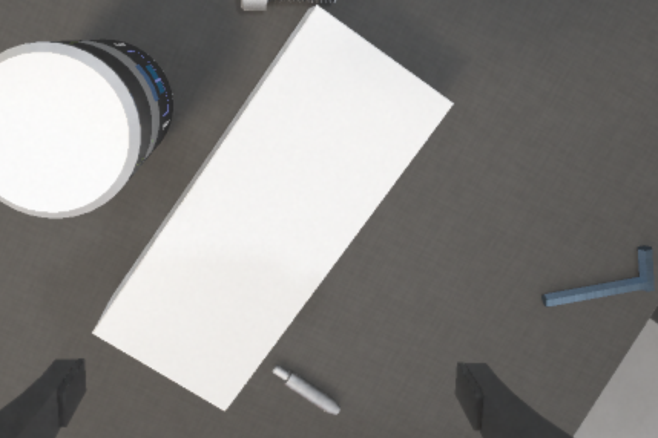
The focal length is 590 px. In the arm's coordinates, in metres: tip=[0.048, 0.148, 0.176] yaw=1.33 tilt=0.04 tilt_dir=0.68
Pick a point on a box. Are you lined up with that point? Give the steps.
Box: at (272, 209)
Where the gripper would land: (262, 196)
Offset right in the picture ≈ 0.005 m
Offset up in the picture ≈ -0.007 m
Picture right, in the arm's axes = (cos(yaw), sin(yaw)) = (cos(1.33), sin(1.33)) = (0.238, 0.971)
Picture up, in the arm's axes = (-sin(yaw), cos(yaw)) = (-0.971, 0.238)
Move = offset right × picture right + offset up × picture up = 0.005 × (0.238, 0.971) + (-0.007) × (-0.971, 0.238) = (0.008, 0.003) m
Goal = tip + move = (0.048, 0.148) + (0.008, 0.003) = (0.056, 0.151) m
Distance to move = √(0.008² + 0.003²) = 0.009 m
Lined up (within 0.02 m)? 0.009 < 0.02, so yes
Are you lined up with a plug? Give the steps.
Plug: at (307, 389)
Where the gripper would land: (262, 196)
Offset right in the picture ≈ 0.030 m
Offset up in the picture ≈ -0.139 m
Picture right, in the arm's axes = (cos(yaw), sin(yaw)) = (cos(1.33), sin(1.33)) = (0.238, 0.971)
Picture up, in the arm's axes = (-sin(yaw), cos(yaw)) = (-0.971, 0.238)
Move = offset right × picture right + offset up × picture up = 0.030 × (0.238, 0.971) + (-0.139) × (-0.971, 0.238) = (0.142, -0.004) m
Goal = tip + move = (0.048, 0.148) + (0.142, -0.004) = (0.190, 0.144) m
Distance to move = √(0.142² + (-0.004)²) = 0.142 m
Lined up (within 0.02 m)? 0.142 ≥ 0.02, so no
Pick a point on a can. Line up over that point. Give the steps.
Can: at (63, 123)
Where the gripper would land: (262, 196)
Offset right in the picture ≈ -0.082 m
Offset up in the picture ≈ 0.049 m
Picture right, in the arm's axes = (cos(yaw), sin(yaw)) = (cos(1.33), sin(1.33)) = (0.238, 0.971)
Picture up, in the arm's axes = (-sin(yaw), cos(yaw)) = (-0.971, 0.238)
Move = offset right × picture right + offset up × picture up = -0.082 × (0.238, 0.971) + 0.049 × (-0.971, 0.238) = (-0.067, -0.068) m
Goal = tip + move = (0.048, 0.148) + (-0.067, -0.068) = (-0.019, 0.080) m
Distance to move = √((-0.067)² + (-0.068)²) = 0.095 m
Already lined up (within 0.02 m)? 0.095 ≥ 0.02, so no
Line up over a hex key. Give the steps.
Hex key: at (611, 287)
Where the gripper would land: (262, 196)
Offset right in the picture ≈ 0.222 m
Offset up in the picture ≈ -0.071 m
Picture right, in the arm's axes = (cos(yaw), sin(yaw)) = (cos(1.33), sin(1.33)) = (0.238, 0.971)
Picture up, in the arm's axes = (-sin(yaw), cos(yaw)) = (-0.971, 0.238)
Move = offset right × picture right + offset up × picture up = 0.222 × (0.238, 0.971) + (-0.071) × (-0.971, 0.238) = (0.122, 0.199) m
Goal = tip + move = (0.048, 0.148) + (0.122, 0.199) = (0.170, 0.347) m
Distance to move = √(0.122² + 0.199²) = 0.233 m
Already lined up (within 0.02 m)? 0.233 ≥ 0.02, so no
